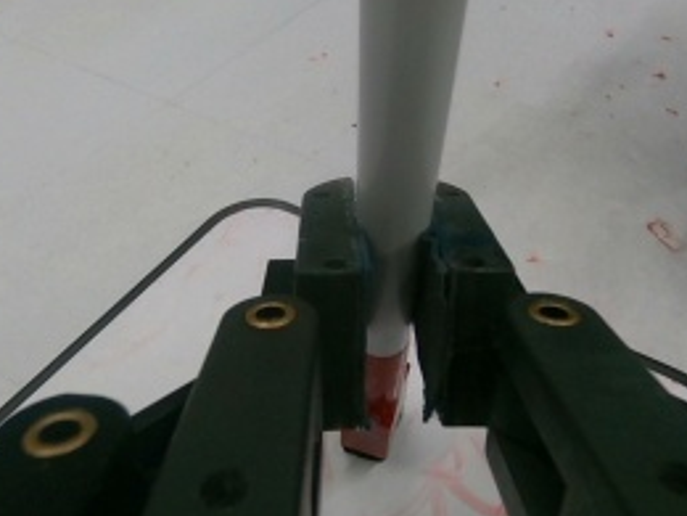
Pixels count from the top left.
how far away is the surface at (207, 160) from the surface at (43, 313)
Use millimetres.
79
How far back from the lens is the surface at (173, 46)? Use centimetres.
27
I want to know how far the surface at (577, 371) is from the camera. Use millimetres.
66
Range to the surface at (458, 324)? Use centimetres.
8
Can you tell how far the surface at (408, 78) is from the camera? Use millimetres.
71
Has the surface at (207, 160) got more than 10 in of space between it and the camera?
No.
